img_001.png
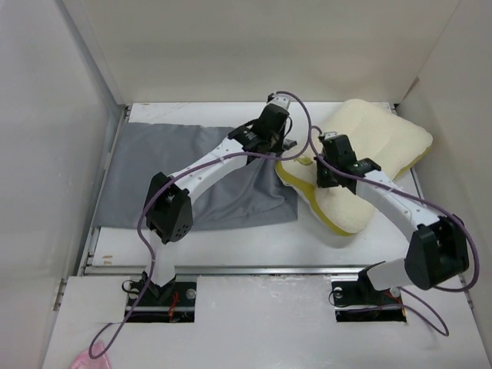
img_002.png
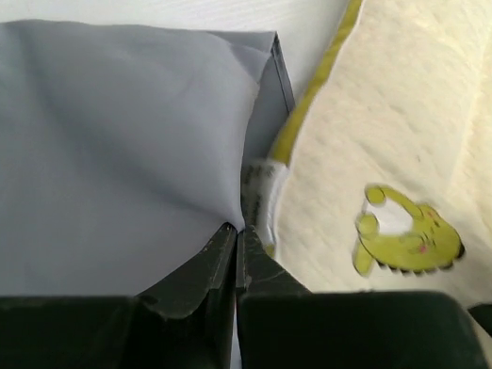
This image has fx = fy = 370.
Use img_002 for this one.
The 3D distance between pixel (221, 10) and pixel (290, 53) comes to 7.1 cm.
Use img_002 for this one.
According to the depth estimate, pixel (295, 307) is 3.3 cm from the camera.
